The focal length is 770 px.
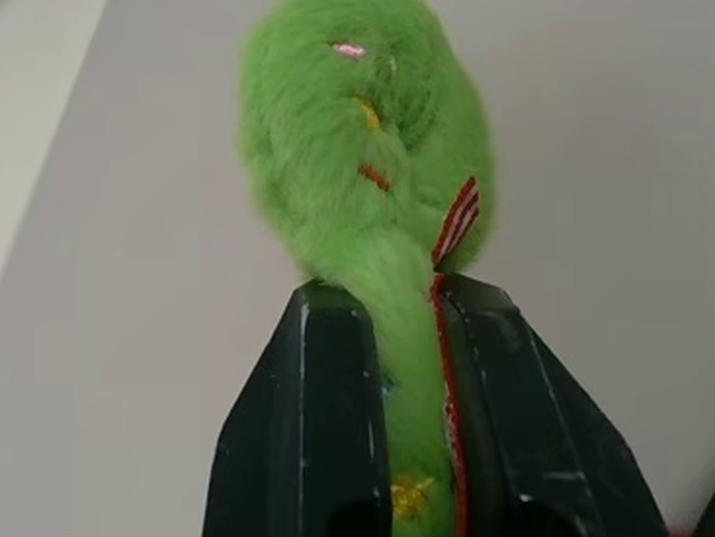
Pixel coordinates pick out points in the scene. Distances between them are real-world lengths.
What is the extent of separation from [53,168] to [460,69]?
10.11 inches

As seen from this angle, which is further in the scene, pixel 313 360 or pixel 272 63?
pixel 272 63

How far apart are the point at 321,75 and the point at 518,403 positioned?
0.050 metres

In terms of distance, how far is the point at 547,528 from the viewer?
0.062 meters

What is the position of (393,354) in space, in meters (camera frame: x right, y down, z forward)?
(0.004, 0.009, 0.079)

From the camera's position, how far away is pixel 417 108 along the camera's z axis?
0.102 m

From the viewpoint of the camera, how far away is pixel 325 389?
0.069 metres

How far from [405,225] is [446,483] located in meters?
0.033

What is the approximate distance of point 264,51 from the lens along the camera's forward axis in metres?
0.103

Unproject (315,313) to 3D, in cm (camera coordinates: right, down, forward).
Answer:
(-0.4, 0.5, 8.0)

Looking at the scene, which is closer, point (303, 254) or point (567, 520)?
point (567, 520)

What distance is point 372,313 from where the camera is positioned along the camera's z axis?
0.083m

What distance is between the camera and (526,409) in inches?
2.74

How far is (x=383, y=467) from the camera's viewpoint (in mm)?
63

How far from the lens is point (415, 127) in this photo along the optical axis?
10.1cm

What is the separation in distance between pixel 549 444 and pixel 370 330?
0.020 metres

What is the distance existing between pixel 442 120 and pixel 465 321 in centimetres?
3.5

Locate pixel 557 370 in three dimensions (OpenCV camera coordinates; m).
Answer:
(0.019, 0.010, 0.076)

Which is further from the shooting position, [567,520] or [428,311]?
[428,311]

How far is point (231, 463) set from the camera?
0.067 meters
